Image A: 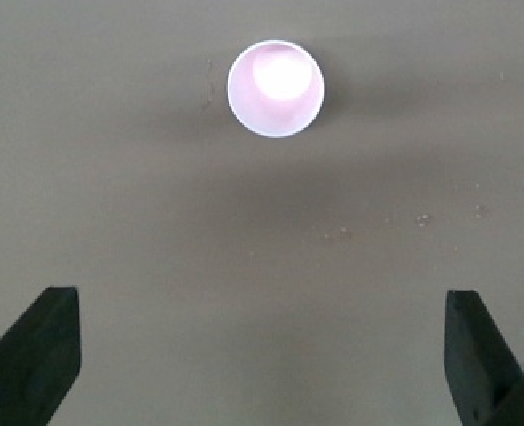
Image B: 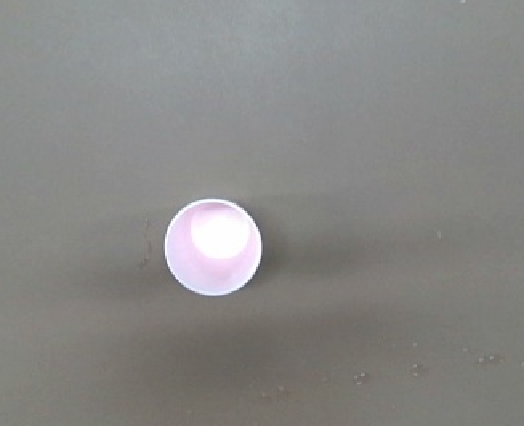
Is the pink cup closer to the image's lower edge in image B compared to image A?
Yes.
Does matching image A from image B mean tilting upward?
No.
